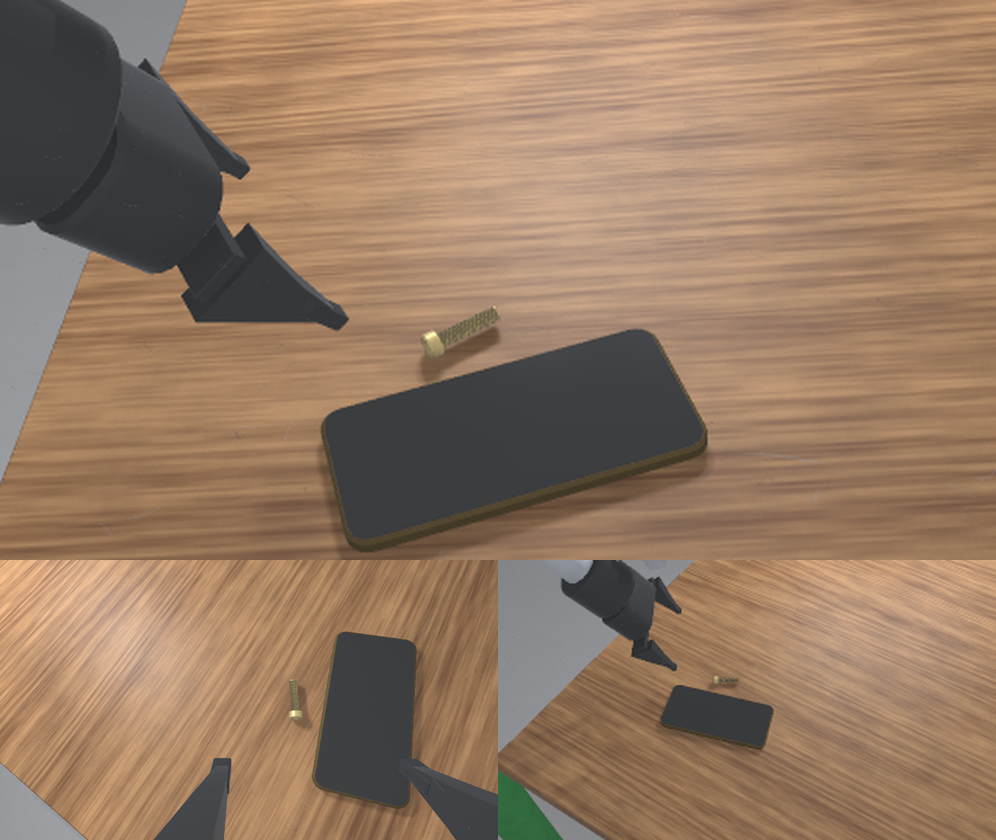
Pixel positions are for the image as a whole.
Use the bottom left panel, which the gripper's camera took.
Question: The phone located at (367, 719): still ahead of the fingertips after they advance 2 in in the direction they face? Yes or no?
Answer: yes

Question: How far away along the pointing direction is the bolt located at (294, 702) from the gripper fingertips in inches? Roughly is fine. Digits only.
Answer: 4

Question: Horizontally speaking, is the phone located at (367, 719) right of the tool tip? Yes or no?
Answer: yes

